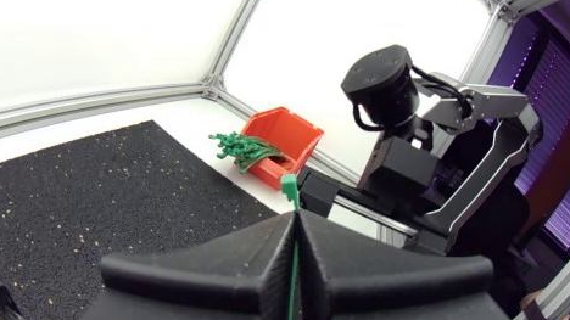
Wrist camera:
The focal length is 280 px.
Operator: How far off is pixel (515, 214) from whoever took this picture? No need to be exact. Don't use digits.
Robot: one hundred seven centimetres
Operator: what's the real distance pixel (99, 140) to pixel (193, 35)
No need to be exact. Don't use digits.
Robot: forty-four centimetres
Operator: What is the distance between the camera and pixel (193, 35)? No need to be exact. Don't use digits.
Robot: seventy-one centimetres
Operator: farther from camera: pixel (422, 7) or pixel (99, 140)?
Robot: pixel (422, 7)
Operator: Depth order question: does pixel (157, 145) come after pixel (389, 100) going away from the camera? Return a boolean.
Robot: true
